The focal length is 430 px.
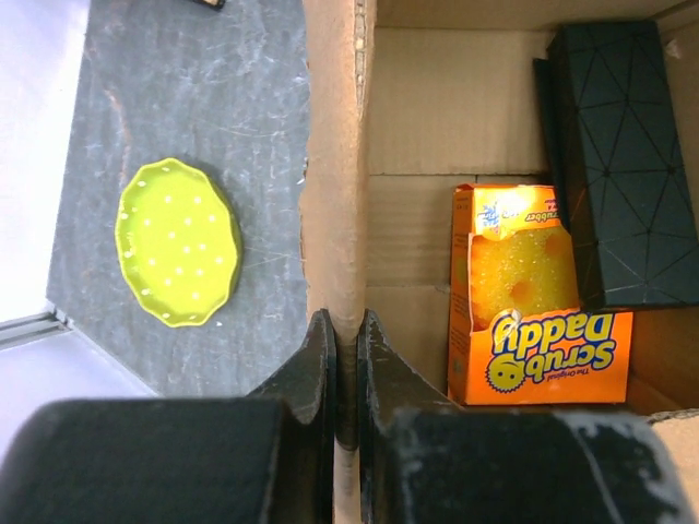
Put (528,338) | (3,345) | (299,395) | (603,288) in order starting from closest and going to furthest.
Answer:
(299,395) → (603,288) → (528,338) → (3,345)

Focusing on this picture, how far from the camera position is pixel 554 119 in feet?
0.831

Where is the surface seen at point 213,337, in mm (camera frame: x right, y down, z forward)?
(-174, 90, 521)

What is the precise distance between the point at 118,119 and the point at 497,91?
0.482m

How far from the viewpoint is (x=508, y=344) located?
0.854ft

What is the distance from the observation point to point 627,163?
0.751ft

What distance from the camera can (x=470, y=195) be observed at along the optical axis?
0.849 ft

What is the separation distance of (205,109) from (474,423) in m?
0.510

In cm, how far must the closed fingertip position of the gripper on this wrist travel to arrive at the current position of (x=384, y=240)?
14.3

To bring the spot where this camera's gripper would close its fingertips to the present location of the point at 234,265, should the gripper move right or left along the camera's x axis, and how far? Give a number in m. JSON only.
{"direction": "left", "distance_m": 0.130}

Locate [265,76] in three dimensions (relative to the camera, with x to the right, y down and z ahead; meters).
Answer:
(-0.092, -0.191, 0.435)

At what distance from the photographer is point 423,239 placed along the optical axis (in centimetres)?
28.6

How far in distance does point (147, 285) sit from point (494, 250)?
44.9 cm

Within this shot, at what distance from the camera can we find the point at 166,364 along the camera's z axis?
566mm

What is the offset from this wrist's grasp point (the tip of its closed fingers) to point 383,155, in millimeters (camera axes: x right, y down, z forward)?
(20, -89, 130)

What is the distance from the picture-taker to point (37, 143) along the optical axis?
578 millimetres

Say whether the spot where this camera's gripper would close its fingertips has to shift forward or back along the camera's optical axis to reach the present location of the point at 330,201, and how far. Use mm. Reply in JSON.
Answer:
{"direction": "back", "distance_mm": 25}

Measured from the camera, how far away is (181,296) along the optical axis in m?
0.521

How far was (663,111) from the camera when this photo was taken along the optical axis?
0.230 metres

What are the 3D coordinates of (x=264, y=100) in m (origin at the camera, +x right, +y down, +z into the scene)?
(-0.094, -0.168, 0.439)

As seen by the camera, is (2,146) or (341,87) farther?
(2,146)

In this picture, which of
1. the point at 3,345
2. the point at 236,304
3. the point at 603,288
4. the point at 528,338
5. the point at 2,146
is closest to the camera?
the point at 603,288

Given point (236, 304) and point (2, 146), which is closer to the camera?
point (236, 304)

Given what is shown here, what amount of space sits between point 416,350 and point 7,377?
2.065ft

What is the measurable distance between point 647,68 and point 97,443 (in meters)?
0.297

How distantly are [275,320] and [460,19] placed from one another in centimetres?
34.0

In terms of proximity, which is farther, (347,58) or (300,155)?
(300,155)
